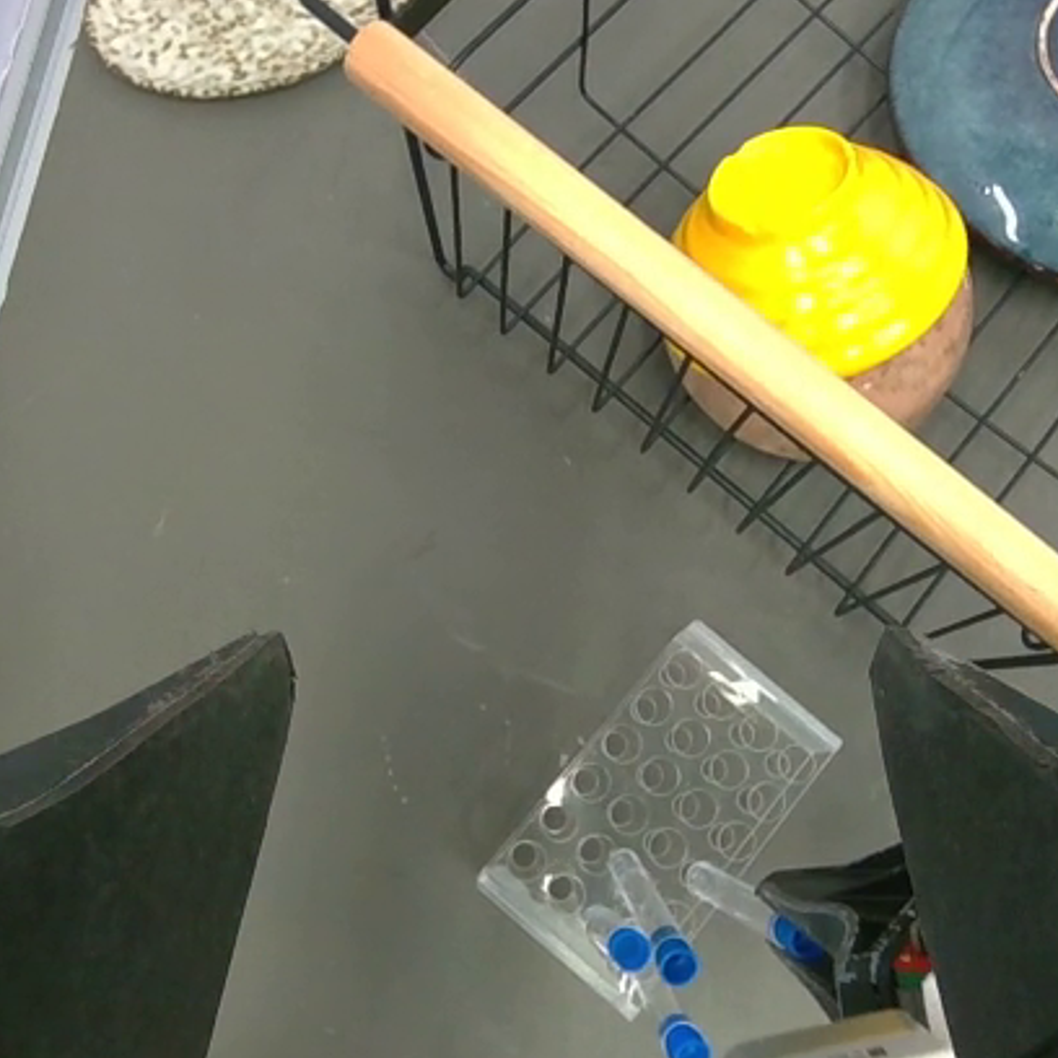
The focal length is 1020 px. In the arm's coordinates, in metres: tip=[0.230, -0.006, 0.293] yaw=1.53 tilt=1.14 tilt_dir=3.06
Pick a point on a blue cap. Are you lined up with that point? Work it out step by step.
Blue cap: at (688, 1046)
Spot straight below the gripper: (528, 755)
Error right in the image ≈ 0.050 m
Error up in the image ≈ -0.095 m
Image right, in the arm's axes = (cos(yaw), sin(yaw)) = (cos(1.53), sin(1.53)) = (0.041, 0.999)
Image up, in the arm's axes = (-sin(yaw), cos(yaw)) = (-0.999, 0.041)
Move = error right · image right + error up · image up = 0.050 · (0.041, 0.999) + (-0.095) · (-0.999, 0.041) = (0.097, 0.046) m
Goal = tip + move = (0.230, -0.006) + (0.097, 0.046) = (0.327, 0.040) m
Distance to move = √(0.097² + 0.046²) = 0.107 m
Lined up (within 0.02 m)? 0.107 ≥ 0.02, so no
